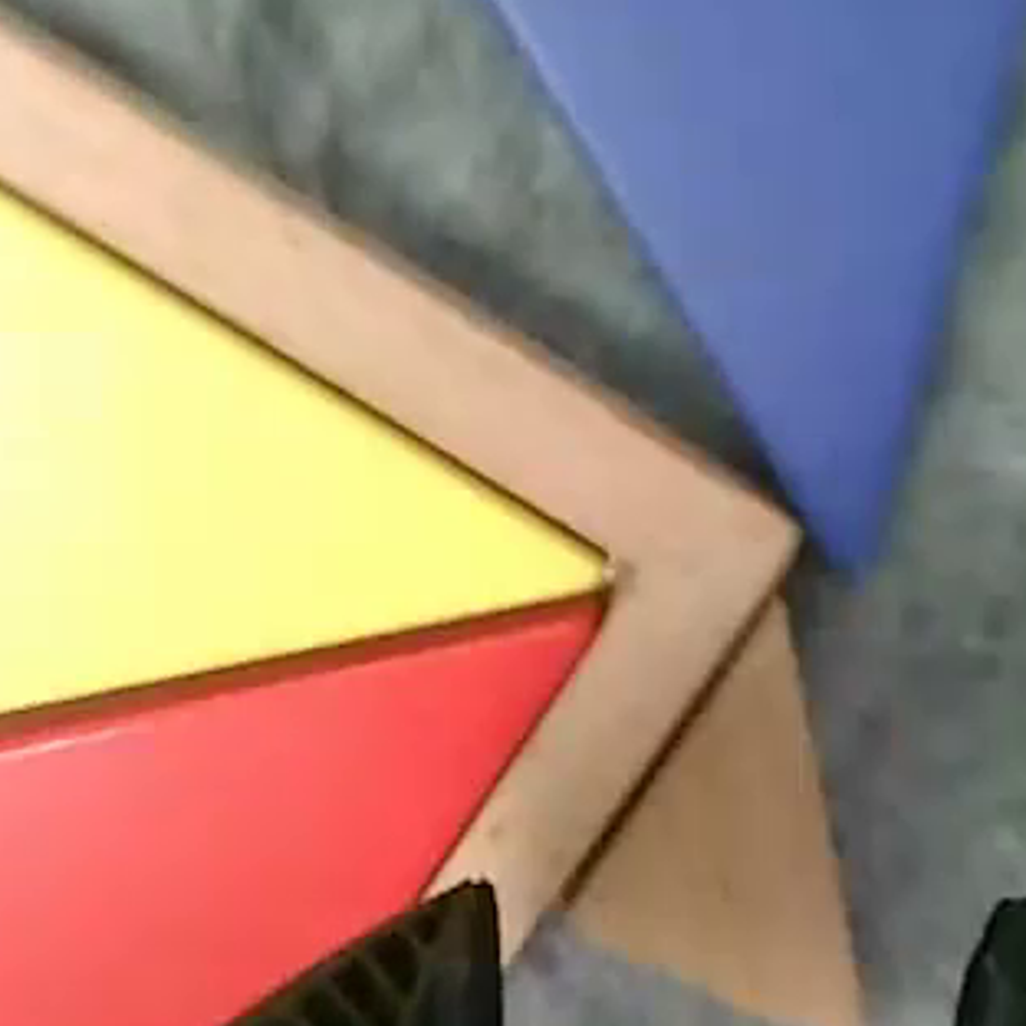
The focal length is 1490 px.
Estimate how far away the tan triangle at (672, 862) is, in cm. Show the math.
Real size ≈ 2.3 cm
Endpoints: (579, 881), (827, 831)
Apparent size = √((827 − 579)² + (881 − 831)²) = 253 px
Depth = focal length × real size / apparent size = 1490 × 2.3 / 253 = 13.5 cm
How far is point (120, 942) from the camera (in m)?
0.132
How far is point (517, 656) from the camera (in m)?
0.123
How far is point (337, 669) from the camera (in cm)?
12.3
